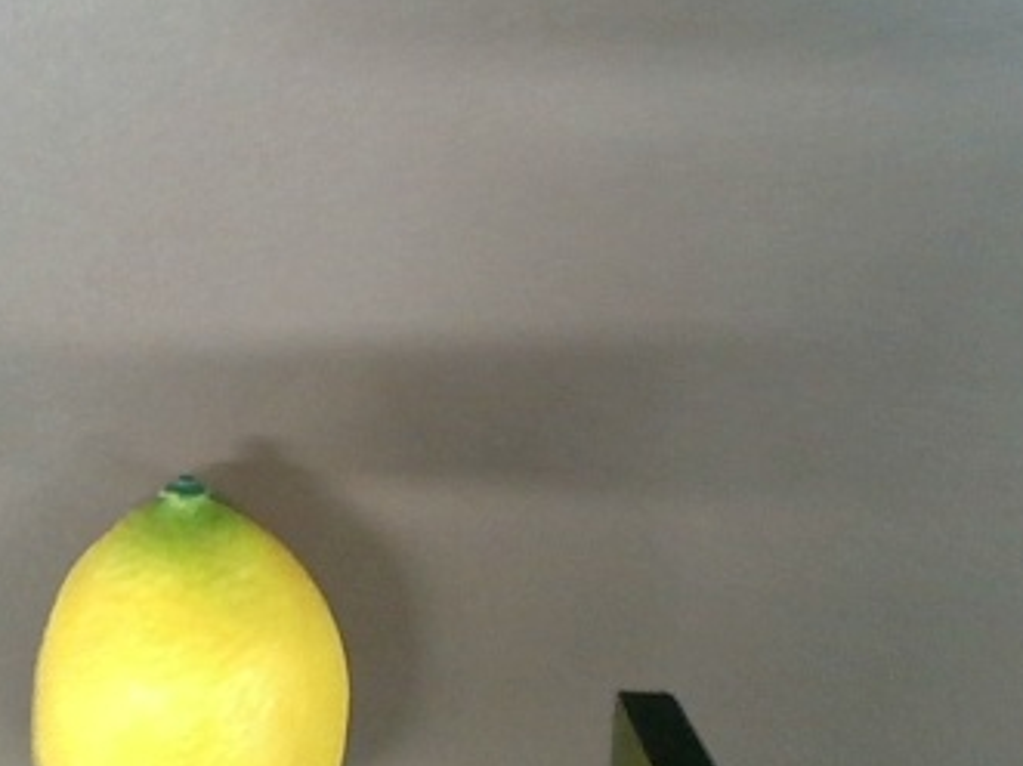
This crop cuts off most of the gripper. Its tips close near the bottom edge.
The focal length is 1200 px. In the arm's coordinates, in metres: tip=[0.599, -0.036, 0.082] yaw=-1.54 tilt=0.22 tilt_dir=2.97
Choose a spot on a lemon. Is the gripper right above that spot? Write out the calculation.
Lemon: at (190, 702)
Going straight down, the gripper lands at: (284, 605)
Gap right in the image ≈ -0.014 m
Gap up in the image ≈ -0.009 m
Image right, in the arm's axes = (cos(yaw), sin(yaw)) = (cos(-1.54), sin(-1.54)) = (0.031, -1.000)
Image up, in the arm's axes = (-sin(yaw), cos(yaw)) = (1.000, 0.031)
Move = gap right · image right + gap up · image up = -0.014 · (0.031, -1.000) + (-0.009) · (1.000, 0.031) = (-0.009, 0.014) m
Target = tip + move = (0.599, -0.036) + (-0.009, 0.014) = (0.590, -0.022) m
Length of the move = √((-0.009)² + 0.014²) = 0.017 m
Lined up (within 0.02 m)? 0.017 < 0.02, so yes
